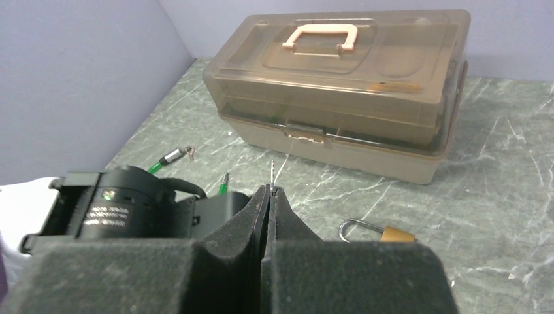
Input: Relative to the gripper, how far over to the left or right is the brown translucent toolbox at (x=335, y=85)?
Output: 0.080 m right
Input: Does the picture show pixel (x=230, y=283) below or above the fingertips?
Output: below
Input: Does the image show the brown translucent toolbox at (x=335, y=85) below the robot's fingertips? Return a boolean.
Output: false
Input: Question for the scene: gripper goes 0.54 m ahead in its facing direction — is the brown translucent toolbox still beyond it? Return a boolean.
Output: false
